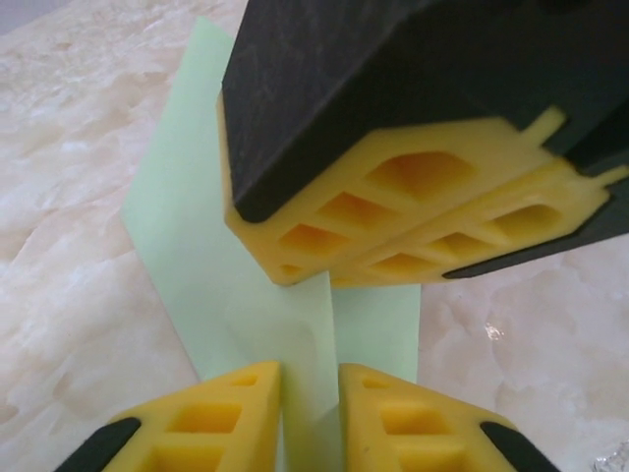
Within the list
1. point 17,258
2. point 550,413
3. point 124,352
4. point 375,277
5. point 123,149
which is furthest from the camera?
point 123,149

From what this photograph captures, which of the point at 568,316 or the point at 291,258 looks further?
the point at 568,316

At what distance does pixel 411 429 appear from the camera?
0.072 meters

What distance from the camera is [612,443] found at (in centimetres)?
10.4

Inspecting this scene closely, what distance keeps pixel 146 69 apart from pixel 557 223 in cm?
28.2

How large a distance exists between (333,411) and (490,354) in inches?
2.64

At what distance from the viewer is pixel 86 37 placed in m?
0.310

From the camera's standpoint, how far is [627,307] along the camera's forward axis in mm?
125

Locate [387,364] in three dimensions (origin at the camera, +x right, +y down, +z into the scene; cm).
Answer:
(2.5, 3.9, 12.1)

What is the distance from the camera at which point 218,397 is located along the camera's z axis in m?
0.071

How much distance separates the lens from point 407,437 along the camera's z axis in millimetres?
59

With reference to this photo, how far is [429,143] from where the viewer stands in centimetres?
3.6

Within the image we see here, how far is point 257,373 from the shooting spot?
3.25 inches

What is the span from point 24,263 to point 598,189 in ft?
0.672

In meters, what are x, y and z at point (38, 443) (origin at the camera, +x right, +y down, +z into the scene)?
(-0.086, 0.066, 0.123)

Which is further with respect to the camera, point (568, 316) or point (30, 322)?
point (30, 322)

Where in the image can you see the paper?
(197,226)
